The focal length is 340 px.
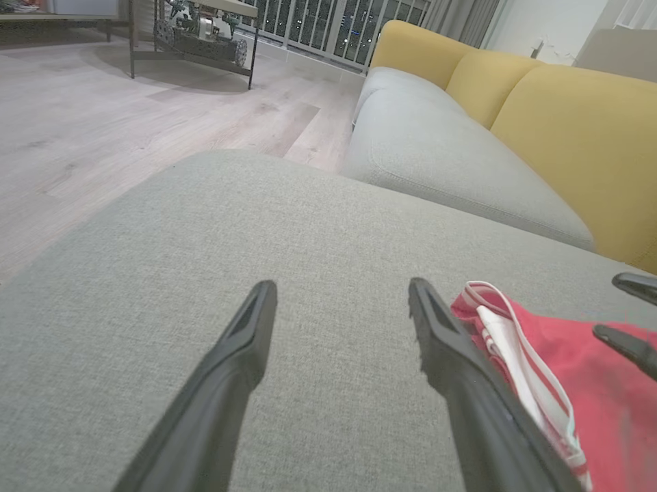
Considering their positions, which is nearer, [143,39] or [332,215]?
[332,215]

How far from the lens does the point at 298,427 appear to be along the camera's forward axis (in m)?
0.188

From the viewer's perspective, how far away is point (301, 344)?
0.742 feet

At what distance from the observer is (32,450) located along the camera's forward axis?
15.5 centimetres

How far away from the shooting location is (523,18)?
2084 mm

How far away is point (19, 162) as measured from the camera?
92.4cm

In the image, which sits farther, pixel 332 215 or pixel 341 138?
pixel 341 138

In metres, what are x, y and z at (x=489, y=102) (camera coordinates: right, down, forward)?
(0.768, -0.688, 1.534)

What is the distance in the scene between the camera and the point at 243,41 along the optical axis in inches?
89.84

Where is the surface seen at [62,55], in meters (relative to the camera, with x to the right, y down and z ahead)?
(-1.373, -0.983, 1.663)

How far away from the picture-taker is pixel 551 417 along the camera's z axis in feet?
0.560

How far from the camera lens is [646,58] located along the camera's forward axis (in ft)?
3.517

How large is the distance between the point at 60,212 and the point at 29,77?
3.353 ft

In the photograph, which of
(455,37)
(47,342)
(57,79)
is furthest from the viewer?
(455,37)

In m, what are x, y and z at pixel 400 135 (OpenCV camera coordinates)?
(0.175, -0.269, 0.796)

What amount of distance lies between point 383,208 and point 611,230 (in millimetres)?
626

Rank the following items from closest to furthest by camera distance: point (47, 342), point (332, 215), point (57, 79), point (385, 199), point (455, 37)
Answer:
point (47, 342), point (332, 215), point (385, 199), point (57, 79), point (455, 37)

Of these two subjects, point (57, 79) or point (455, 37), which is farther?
point (455, 37)

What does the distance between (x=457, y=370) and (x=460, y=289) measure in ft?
0.842

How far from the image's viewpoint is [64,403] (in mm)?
173

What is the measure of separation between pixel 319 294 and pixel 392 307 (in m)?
0.060

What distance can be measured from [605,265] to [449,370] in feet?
1.680

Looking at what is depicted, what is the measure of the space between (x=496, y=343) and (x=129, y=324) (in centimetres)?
23.5
